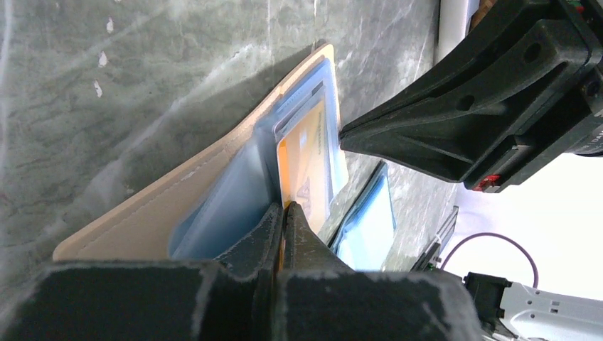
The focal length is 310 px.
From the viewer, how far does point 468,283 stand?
0.505m

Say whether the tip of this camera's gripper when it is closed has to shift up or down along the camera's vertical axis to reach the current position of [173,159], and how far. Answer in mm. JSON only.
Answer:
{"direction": "up", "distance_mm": 22}

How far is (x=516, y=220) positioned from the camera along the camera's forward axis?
0.702 meters

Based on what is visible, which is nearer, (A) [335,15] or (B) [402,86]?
(A) [335,15]

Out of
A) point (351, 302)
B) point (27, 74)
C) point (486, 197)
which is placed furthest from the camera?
point (486, 197)

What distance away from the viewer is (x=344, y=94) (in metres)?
0.209

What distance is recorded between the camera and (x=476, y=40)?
15.2cm

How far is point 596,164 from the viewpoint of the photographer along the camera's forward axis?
23.43 inches

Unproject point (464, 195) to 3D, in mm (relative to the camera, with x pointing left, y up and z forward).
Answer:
(-407, -56, 757)

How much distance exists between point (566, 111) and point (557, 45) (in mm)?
39

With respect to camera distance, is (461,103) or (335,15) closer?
(461,103)

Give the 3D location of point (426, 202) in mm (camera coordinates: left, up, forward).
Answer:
(-196, -46, 477)

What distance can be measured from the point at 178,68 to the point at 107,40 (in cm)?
2.4

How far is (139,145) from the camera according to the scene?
0.107 meters

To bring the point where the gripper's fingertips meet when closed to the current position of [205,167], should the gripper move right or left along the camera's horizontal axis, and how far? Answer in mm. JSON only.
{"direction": "left", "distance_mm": 34}

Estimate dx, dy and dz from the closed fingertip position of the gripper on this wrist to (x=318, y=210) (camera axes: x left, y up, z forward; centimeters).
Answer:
(-1.7, -0.6, 4.1)

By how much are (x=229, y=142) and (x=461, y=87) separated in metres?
0.117

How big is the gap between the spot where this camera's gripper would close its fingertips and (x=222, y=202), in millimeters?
32

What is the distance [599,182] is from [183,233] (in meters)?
0.795

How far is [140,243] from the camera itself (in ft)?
0.372

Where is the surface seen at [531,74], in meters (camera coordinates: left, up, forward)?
(-0.093, 0.039, 0.122)

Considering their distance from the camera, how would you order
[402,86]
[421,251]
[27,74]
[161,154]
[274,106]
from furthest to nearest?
[421,251]
[402,86]
[274,106]
[161,154]
[27,74]

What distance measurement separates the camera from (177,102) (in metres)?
0.115

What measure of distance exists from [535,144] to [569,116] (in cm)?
1.9

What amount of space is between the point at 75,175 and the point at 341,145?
0.478 feet

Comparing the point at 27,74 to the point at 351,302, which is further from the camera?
the point at 27,74

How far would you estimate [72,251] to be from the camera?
9.7cm
